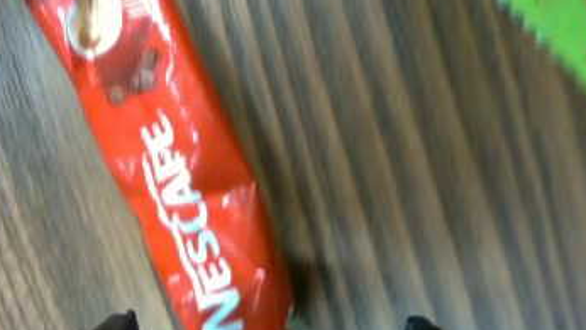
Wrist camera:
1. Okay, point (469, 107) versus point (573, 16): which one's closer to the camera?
point (573, 16)
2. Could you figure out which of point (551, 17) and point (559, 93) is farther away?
point (559, 93)
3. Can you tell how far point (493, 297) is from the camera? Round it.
12 centimetres
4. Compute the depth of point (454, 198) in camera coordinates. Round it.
12 centimetres
